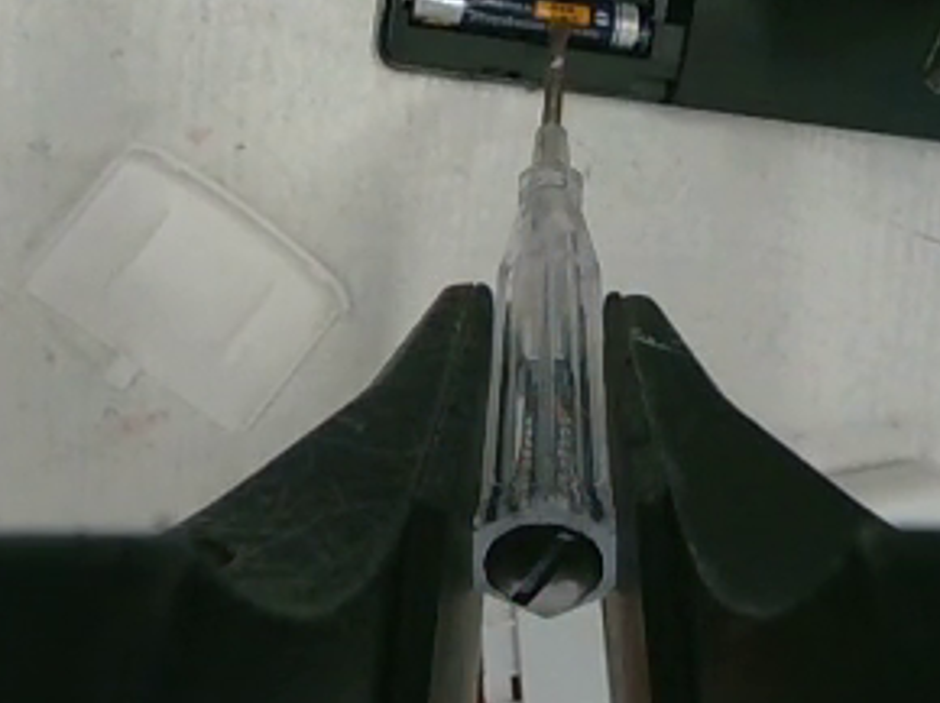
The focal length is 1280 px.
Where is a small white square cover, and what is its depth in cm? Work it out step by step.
Position in the image: (183, 286)
Edges: (73, 209), (293, 374)
Size in pixels = √((293 - 73)² + (374 - 209)²) = 275 px
Real size ≈ 4.9 cm
Depth = focal length × real size / size in pixels = 1280 × 4.9 / 275 = 22.8 cm
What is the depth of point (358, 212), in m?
0.238
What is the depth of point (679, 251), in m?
0.256
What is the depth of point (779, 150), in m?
0.259
